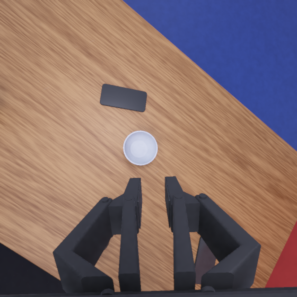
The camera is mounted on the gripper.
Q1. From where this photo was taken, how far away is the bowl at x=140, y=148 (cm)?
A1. 59.7

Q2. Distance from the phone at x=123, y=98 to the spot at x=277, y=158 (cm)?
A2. 66.0

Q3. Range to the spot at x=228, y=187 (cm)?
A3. 65.5

